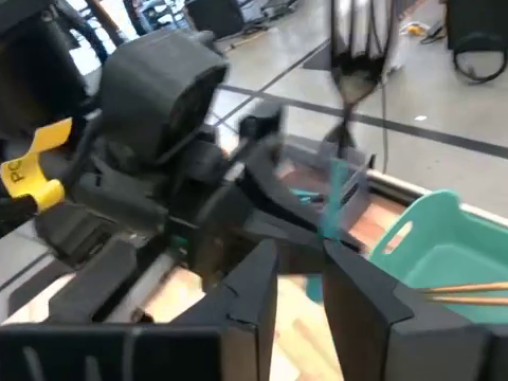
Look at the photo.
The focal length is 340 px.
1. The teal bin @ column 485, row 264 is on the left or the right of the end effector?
right
